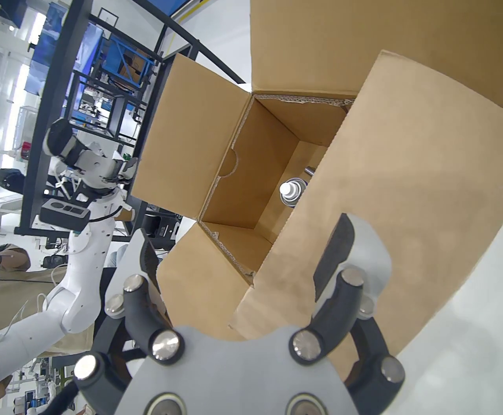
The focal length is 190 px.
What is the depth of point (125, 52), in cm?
304.4
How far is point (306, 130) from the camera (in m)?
0.319
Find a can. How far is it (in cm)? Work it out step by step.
Pixel: (292, 190)
Edges: (283, 203), (298, 178)
Span in the image = √((298 − 283)² + (203 − 178)²) = 29 px
Actual span ≈ 4.2 cm
Depth = focal length × actual span / span in the image = 190 × 4.2 / 29 = 27.5 cm
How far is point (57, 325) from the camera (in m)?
0.426
